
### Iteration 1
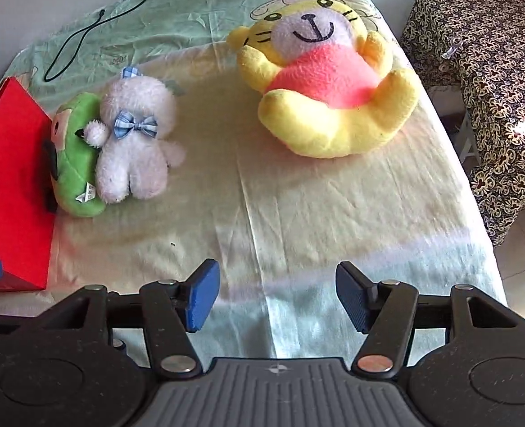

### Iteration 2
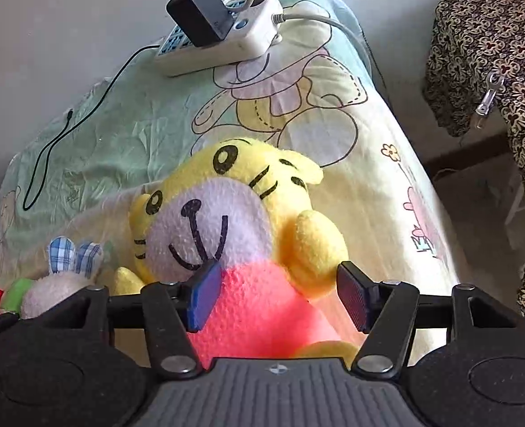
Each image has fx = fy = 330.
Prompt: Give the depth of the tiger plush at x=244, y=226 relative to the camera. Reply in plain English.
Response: Seen from the camera, the tiger plush at x=244, y=226 lies at a depth of 16.2 cm.

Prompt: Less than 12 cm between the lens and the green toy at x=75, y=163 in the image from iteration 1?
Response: No.

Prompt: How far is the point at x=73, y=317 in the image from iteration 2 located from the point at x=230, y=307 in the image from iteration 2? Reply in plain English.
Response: The point at x=73, y=317 in the image from iteration 2 and the point at x=230, y=307 in the image from iteration 2 are 7.8 cm apart.

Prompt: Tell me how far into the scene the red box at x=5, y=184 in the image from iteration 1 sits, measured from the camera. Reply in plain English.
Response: The red box at x=5, y=184 in the image from iteration 1 is at a depth of 25.3 cm.

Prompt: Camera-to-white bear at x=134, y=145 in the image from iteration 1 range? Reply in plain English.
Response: Measured from the camera, the white bear at x=134, y=145 in the image from iteration 1 is 28.2 cm away.

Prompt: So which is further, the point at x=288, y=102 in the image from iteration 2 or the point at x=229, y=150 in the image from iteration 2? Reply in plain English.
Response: Comparing the point at x=229, y=150 in the image from iteration 2 and the point at x=288, y=102 in the image from iteration 2, the more distant object is the point at x=288, y=102 in the image from iteration 2.

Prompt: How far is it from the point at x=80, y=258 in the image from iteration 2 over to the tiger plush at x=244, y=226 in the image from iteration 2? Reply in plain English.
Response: The estimated distance from the tiger plush at x=244, y=226 in the image from iteration 2 to the point at x=80, y=258 in the image from iteration 2 is 22.4 cm.

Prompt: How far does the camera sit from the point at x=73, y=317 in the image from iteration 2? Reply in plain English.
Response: Seen from the camera, the point at x=73, y=317 in the image from iteration 2 lies at a depth of 7.4 cm.

